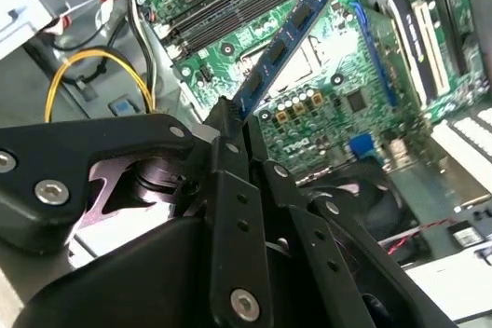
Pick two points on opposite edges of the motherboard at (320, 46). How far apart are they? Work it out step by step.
Physical span ≈ 25.6 cm
Opposite edges: (180, 77), (471, 13)
Span in pixels = √((471 - 180)² + (77 - 13)²) = 298 px
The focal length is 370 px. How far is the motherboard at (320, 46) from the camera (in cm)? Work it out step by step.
Depth = focal length × physical span / span in pixels = 370 × 25.6 / 298 = 31.8 cm
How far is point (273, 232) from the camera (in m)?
0.103
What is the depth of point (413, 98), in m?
0.278
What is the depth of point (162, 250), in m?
0.077
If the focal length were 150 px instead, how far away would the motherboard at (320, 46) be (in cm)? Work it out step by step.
Depth = focal length × physical span / span in pixels = 150 × 25.6 / 298 = 12.9 cm
